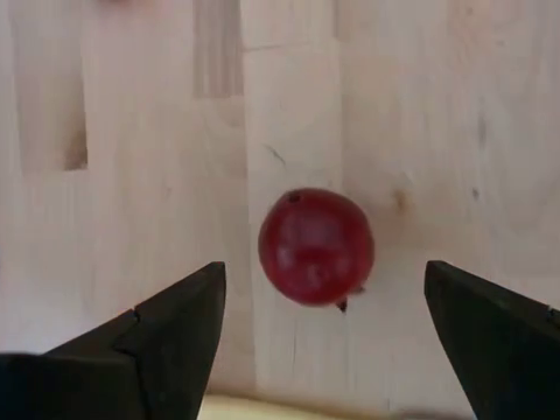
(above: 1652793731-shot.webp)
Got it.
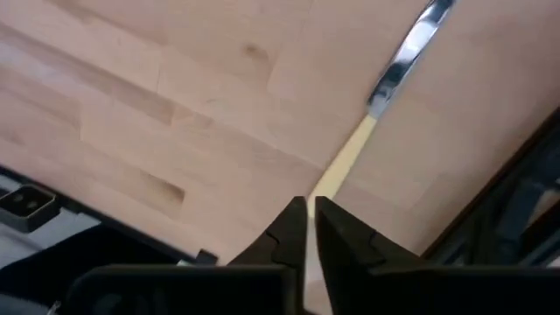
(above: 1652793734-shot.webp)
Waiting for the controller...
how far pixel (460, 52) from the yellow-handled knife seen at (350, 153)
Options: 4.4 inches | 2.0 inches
4.4 inches
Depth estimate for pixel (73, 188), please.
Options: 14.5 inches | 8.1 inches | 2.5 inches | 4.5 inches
14.5 inches
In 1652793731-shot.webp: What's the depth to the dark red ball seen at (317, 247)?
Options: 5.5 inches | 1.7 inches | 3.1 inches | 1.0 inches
5.5 inches
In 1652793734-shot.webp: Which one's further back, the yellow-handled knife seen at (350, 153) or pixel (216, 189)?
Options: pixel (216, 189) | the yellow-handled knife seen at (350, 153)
pixel (216, 189)
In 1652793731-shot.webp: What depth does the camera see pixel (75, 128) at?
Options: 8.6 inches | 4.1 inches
8.6 inches
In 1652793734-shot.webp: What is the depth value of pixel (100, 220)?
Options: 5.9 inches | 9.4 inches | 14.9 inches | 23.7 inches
14.9 inches
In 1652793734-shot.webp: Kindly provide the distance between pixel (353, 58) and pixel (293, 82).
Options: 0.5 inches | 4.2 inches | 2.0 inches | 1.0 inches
2.0 inches
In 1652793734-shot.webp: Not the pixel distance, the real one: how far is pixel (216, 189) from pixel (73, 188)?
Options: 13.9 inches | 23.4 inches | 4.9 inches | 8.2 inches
8.2 inches
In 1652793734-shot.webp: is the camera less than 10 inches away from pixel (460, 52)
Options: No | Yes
Yes
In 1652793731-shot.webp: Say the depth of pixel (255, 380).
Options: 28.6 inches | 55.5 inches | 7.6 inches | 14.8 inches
7.6 inches
